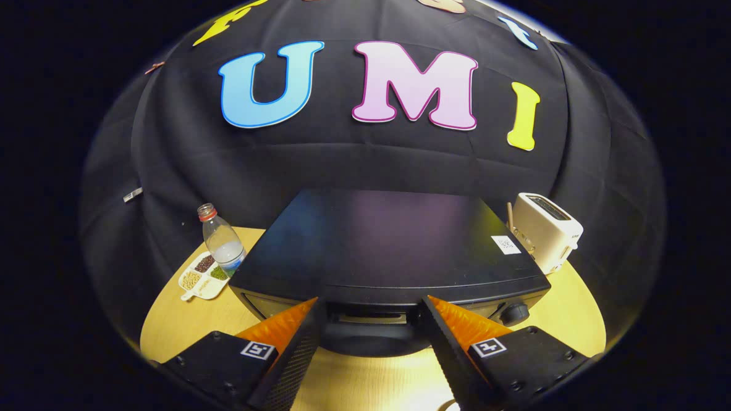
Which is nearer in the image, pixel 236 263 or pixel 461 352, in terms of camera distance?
pixel 461 352

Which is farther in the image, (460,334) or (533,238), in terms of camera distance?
(533,238)

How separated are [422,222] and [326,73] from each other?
51.2 cm

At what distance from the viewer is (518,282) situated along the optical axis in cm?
14.0

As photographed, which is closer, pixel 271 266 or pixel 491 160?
pixel 271 266

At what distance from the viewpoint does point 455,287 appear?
0.481 ft

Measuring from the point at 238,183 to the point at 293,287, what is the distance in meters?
0.596

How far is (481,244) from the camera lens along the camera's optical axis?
203mm

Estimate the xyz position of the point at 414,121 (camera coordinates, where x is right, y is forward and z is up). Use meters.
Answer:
(0.134, 0.504, 0.276)

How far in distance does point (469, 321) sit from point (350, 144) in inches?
21.28

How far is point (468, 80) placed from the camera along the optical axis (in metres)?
0.421

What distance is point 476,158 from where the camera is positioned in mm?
560

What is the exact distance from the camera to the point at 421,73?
0.424 meters

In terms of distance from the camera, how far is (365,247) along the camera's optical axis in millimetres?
204

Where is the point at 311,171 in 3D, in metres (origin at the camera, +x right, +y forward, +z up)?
(-0.162, 0.577, 0.117)

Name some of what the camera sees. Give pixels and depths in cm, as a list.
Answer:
- toaster oven (385, 251): 19.7 cm

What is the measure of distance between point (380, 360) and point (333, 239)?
9.26 inches

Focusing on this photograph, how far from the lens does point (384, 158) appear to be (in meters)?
0.562
